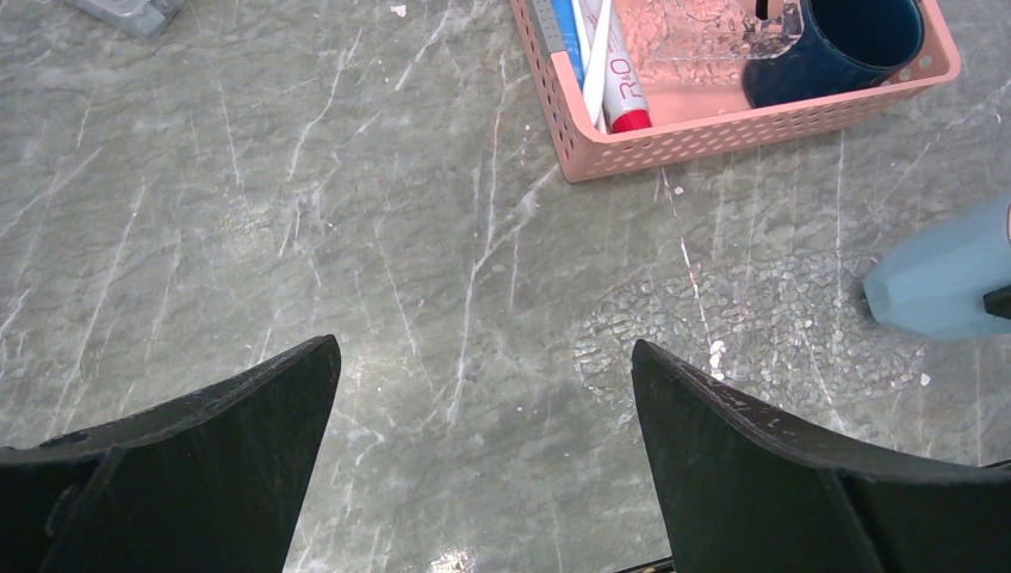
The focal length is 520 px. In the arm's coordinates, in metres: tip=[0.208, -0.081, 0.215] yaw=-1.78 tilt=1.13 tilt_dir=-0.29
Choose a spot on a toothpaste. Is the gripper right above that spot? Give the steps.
Toothpaste: at (626, 110)
Spot straight below the gripper: (445, 386)
Gap right in the image ≈ 0.122 m
Gap up in the image ≈ 0.198 m
Image right, in the arm's axes = (cos(yaw), sin(yaw)) = (cos(-1.78), sin(-1.78)) = (-0.208, -0.978)
Image up, in the arm's axes = (-sin(yaw), cos(yaw)) = (0.978, -0.208)
Move = gap right * image right + gap up * image up = 0.122 * (-0.208, -0.978) + 0.198 * (0.978, -0.208) = (0.168, -0.160) m
Target = tip + move = (0.208, -0.081) + (0.168, -0.160) = (0.376, -0.241) m
Length of the move = sqrt(0.168^2 + (-0.160)^2) = 0.232 m
Lined up (within 0.02 m)? 0.232 >= 0.02, so no
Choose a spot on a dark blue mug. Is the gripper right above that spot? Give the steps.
Dark blue mug: at (861, 38)
Spot straight below the gripper: (445, 386)
Gap right in the image ≈ 0.308 m
Gap up in the image ≈ 0.266 m
Image right, in the arm's axes = (cos(yaw), sin(yaw)) = (cos(-1.78), sin(-1.78)) = (-0.208, -0.978)
Image up, in the arm's axes = (-sin(yaw), cos(yaw)) = (0.978, -0.208)
Move = gap right * image right + gap up * image up = 0.308 * (-0.208, -0.978) + 0.266 * (0.978, -0.208) = (0.196, -0.357) m
Target = tip + move = (0.208, -0.081) + (0.196, -0.357) = (0.404, -0.438) m
Length of the move = sqrt(0.196^2 + (-0.357)^2) = 0.407 m
Lined up (within 0.02 m)? 0.407 >= 0.02, so no
